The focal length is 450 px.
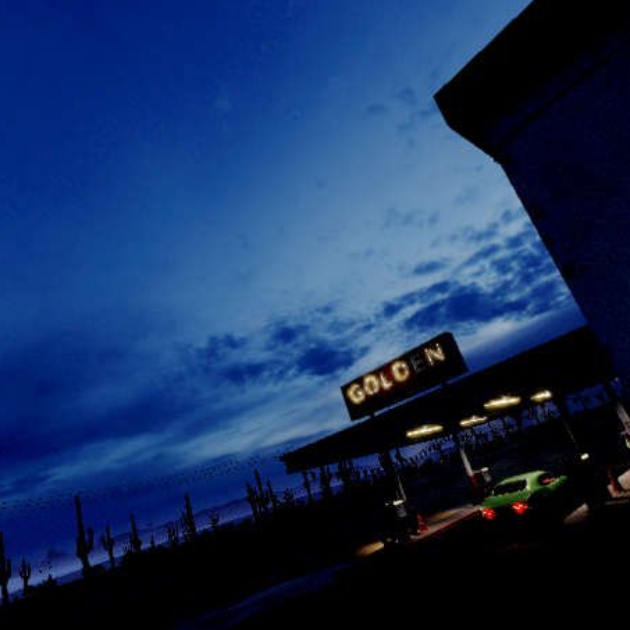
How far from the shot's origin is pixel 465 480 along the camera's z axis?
3854cm

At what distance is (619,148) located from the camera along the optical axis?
66.4 inches

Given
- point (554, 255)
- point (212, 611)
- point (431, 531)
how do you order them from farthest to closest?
point (431, 531)
point (212, 611)
point (554, 255)

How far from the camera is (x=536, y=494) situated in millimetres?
14310

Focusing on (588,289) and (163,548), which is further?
(163,548)

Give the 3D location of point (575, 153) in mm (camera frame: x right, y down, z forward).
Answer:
(952, -582, 1780)

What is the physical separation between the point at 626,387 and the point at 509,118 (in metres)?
1.14

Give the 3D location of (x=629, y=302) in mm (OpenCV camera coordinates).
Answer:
(1068, -31, 1615)

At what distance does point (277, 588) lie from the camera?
1601 centimetres

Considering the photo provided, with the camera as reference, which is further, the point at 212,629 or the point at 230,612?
the point at 230,612

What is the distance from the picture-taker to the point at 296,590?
14.8 metres

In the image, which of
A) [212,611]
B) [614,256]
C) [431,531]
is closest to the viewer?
[614,256]

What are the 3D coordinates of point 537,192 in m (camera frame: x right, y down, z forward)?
(0.86, -0.46, 1.86)

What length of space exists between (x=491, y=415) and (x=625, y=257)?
26.2 m

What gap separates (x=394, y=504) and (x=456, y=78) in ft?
59.5

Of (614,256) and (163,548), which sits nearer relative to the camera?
(614,256)

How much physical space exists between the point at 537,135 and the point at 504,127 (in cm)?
15

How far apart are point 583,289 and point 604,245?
164 millimetres

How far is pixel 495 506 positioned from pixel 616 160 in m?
15.4

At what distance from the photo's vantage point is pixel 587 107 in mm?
1768

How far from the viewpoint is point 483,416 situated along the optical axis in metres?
23.2

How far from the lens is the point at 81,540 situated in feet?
156

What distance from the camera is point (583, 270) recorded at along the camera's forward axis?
1.72m
